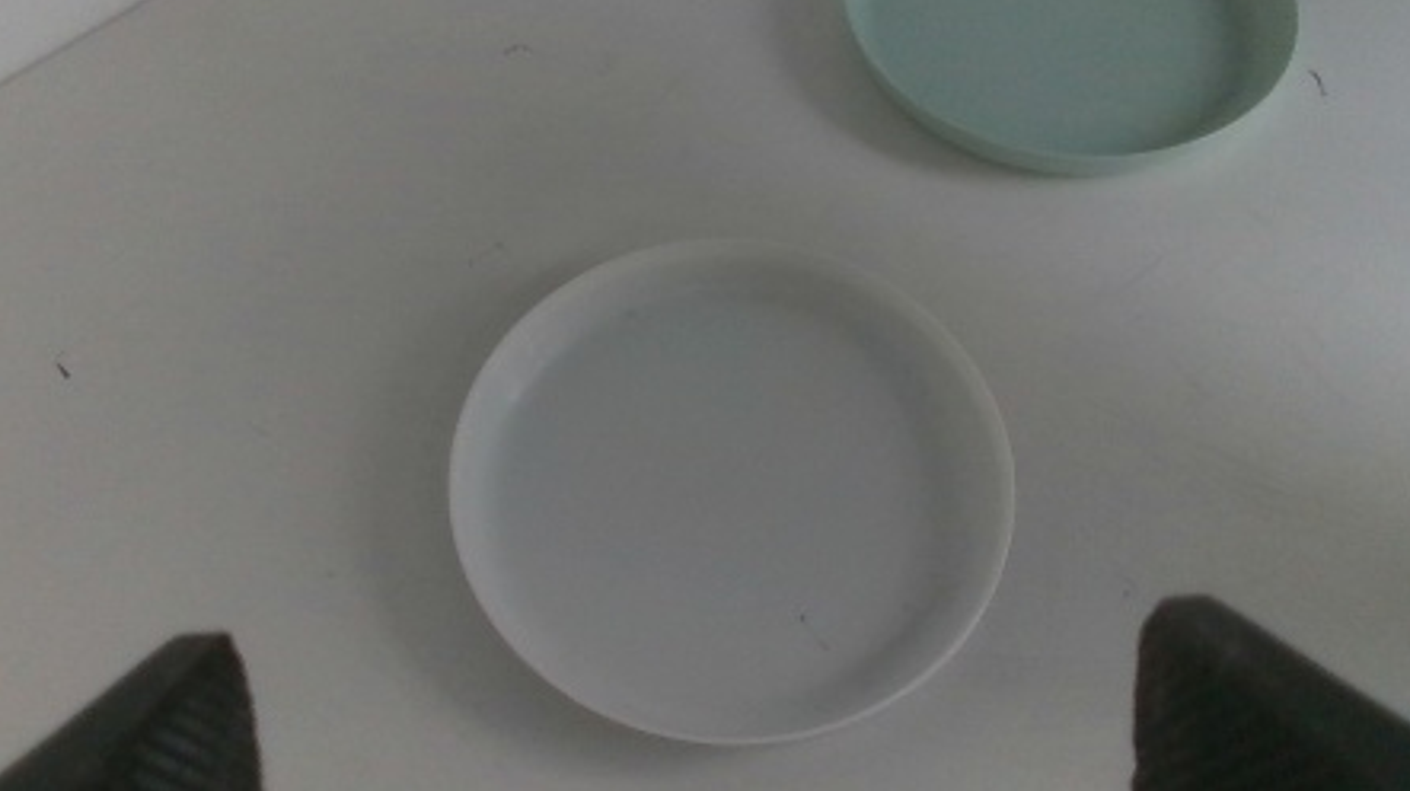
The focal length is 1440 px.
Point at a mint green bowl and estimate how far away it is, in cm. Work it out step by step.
Location: (1076, 17)
Endpoints: (846, 9), (1293, 9)
Apparent span = 1293 − 846 = 447 px
Real span ≈ 19.2 cm
Depth = focal length × real span / apparent span = 1440 × 19.2 / 447 = 61.9 cm
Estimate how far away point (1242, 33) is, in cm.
63.9
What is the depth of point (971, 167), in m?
0.61
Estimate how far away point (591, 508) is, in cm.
51.3
